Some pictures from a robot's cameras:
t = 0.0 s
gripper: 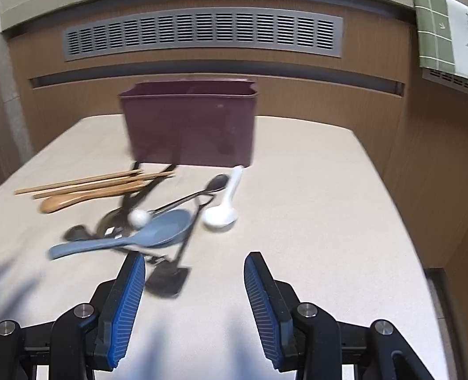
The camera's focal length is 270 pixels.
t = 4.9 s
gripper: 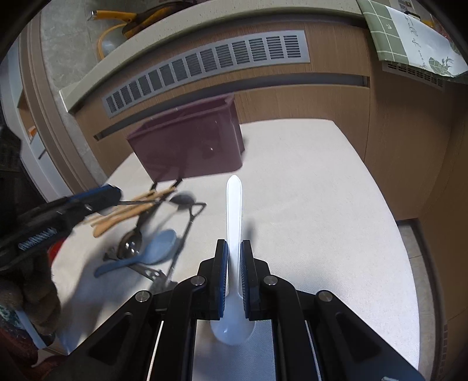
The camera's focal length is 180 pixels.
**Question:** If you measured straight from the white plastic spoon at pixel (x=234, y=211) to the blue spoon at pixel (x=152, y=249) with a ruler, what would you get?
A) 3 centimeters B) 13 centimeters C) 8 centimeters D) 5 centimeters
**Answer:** B)

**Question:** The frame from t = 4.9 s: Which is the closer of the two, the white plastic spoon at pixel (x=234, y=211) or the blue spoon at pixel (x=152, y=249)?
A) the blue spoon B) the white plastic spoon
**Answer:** B)

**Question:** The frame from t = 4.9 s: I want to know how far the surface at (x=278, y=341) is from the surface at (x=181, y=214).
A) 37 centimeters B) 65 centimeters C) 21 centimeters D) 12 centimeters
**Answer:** C)

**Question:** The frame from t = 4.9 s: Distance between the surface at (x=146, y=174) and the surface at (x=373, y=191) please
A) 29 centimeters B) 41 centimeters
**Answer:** B)

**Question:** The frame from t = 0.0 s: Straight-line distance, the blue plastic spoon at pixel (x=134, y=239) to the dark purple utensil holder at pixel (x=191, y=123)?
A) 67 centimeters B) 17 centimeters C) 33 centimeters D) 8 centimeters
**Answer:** B)

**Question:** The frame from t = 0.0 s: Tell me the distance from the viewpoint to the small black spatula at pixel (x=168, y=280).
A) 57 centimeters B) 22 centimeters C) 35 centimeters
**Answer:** B)

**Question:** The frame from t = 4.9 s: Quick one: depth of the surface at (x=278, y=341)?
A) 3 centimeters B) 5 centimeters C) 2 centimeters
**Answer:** B)

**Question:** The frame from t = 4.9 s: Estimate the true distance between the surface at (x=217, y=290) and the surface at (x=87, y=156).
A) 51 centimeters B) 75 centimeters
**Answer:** B)

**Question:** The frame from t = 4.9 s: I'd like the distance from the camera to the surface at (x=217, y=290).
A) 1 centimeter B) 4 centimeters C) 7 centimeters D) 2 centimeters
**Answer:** C)

